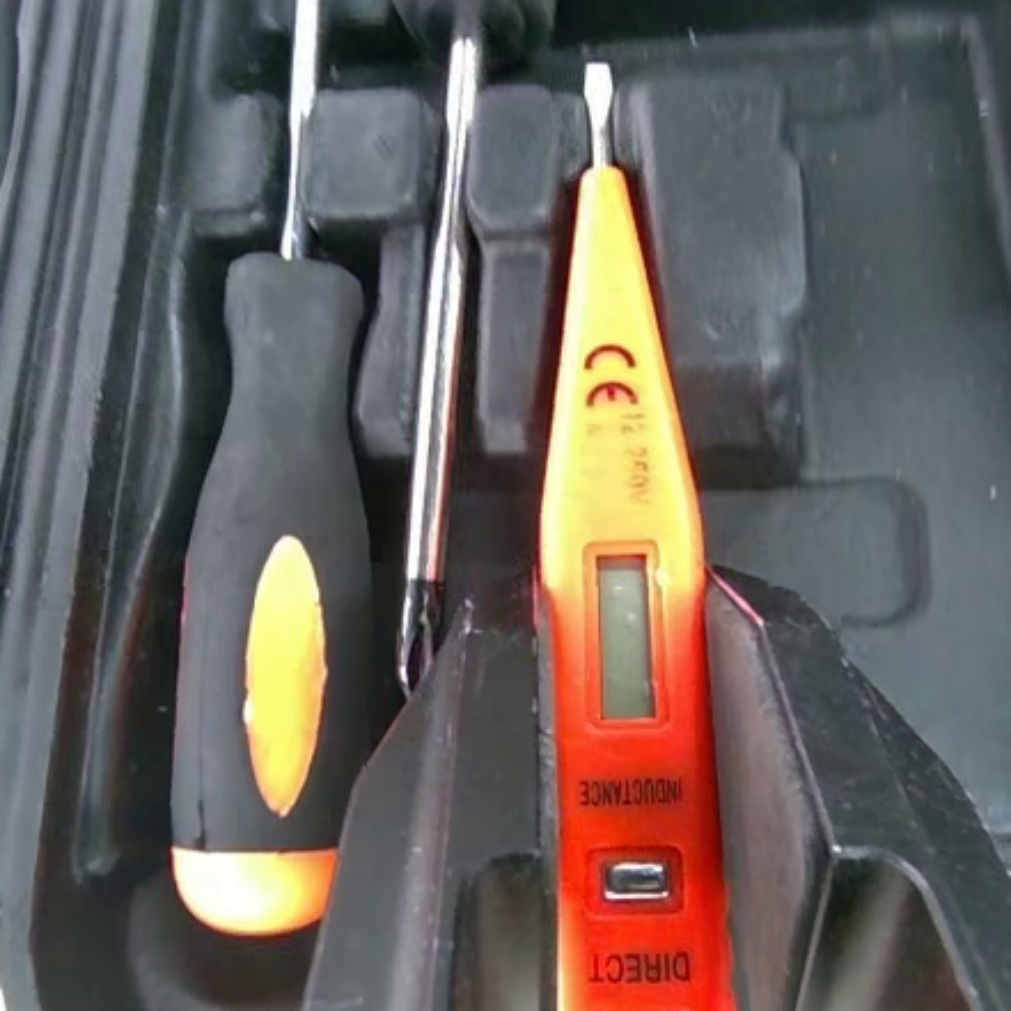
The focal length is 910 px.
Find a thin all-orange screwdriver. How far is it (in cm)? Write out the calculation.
Location: (604, 484)
Opposite edges: (542, 586), (707, 581)
Span in the image = √((707 − 542)² + (586 − 581)²) = 165 px
Physical span ≈ 1.7 cm
Distance from the camera = focal length × physical span / span in the image = 910 × 1.7 / 165 = 9.4 cm
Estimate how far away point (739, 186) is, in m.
0.11
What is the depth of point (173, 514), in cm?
11.8
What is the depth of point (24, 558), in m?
0.11
